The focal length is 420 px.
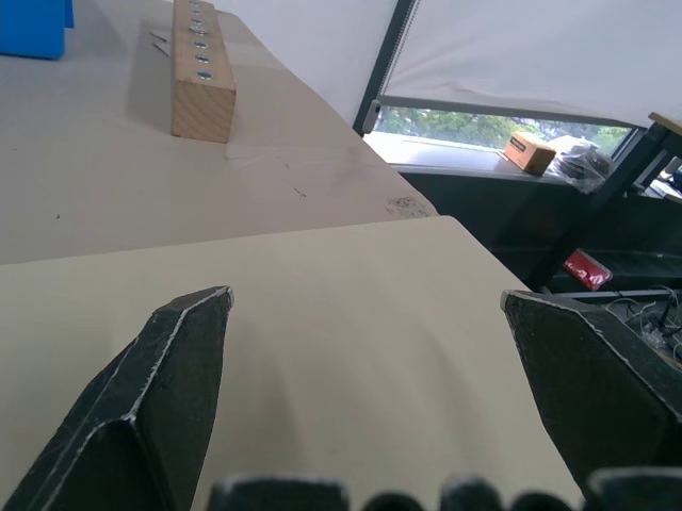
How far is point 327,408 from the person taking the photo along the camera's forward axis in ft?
0.412

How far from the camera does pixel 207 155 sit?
0.233 metres

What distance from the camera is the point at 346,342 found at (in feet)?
0.492

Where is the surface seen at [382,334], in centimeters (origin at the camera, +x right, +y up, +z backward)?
(1.7, -3.0, -15.9)

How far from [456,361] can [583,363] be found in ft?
0.290

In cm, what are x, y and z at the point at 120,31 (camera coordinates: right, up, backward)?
(-17.5, 18.2, -33.6)

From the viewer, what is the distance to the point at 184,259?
0.162 meters

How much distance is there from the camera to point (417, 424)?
13.0cm

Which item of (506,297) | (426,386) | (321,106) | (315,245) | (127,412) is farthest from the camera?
(321,106)

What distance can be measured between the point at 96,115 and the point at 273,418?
0.655 ft

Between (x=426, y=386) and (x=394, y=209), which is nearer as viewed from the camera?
(x=426, y=386)

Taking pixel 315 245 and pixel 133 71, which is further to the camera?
pixel 133 71

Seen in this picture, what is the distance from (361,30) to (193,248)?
0.829m

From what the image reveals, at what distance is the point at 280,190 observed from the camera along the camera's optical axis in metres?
0.230

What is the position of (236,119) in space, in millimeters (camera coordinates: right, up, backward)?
(-67, 91, -280)

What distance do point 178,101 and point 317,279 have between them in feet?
0.441

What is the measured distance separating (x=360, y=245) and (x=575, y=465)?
0.144 metres

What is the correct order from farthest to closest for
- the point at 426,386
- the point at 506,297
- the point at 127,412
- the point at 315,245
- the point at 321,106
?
the point at 321,106, the point at 315,245, the point at 426,386, the point at 506,297, the point at 127,412

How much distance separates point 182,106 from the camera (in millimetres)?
232

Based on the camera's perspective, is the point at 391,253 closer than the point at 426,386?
No

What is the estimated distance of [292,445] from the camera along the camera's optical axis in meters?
0.113

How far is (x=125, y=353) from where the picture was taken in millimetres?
65

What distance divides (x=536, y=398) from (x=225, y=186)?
173mm
